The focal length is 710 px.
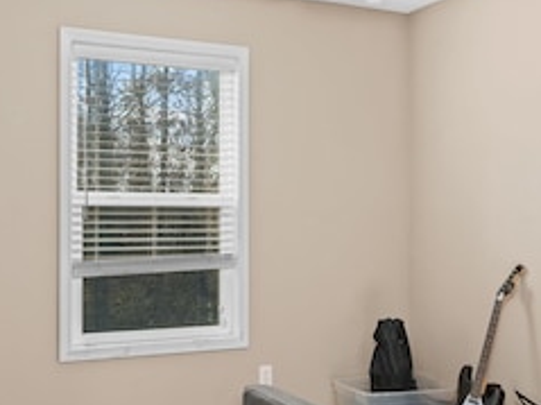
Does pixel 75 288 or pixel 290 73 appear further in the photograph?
pixel 290 73

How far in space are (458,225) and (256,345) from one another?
129 cm

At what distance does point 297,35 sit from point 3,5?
1645mm

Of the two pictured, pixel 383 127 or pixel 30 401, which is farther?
pixel 383 127

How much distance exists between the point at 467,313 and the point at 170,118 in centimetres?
192

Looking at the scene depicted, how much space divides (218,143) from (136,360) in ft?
4.10

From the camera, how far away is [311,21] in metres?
4.19

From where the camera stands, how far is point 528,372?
12.1 ft

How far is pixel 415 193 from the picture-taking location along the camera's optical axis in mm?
4447

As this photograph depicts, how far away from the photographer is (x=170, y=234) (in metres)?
3.76

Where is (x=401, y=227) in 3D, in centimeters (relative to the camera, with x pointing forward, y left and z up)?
(443, -76, -16)

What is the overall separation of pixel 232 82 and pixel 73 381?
1804mm

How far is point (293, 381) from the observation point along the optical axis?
4.00 meters

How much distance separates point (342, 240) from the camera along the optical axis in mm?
4220

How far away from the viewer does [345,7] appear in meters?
4.32

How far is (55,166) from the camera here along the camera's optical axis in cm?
336

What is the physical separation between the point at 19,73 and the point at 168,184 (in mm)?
954

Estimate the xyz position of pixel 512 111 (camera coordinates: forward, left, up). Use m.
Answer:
(3.85, -1.18, 0.44)

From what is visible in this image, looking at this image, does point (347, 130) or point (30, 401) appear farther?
point (347, 130)

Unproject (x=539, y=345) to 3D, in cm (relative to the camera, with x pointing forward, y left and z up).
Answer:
(364, -126, -69)

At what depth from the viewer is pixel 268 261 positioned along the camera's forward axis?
397 centimetres
